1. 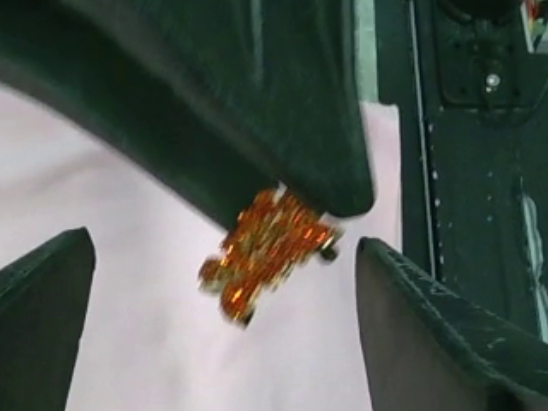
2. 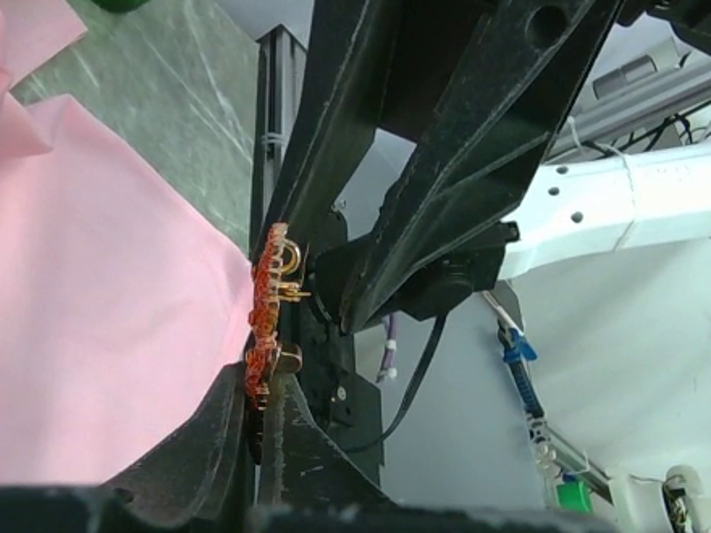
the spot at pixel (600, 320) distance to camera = 141.6 cm
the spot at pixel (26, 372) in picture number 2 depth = 26.0 cm
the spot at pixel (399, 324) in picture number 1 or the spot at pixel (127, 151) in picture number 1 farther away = The spot at pixel (127, 151) in picture number 1
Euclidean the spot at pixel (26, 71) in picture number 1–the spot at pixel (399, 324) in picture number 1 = 10.5 cm
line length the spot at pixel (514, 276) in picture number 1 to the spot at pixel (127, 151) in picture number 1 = 35.3 cm
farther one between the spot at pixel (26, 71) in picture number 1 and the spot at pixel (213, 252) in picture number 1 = The spot at pixel (213, 252) in picture number 1
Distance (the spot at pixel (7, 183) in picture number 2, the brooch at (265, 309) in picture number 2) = 22.5 cm
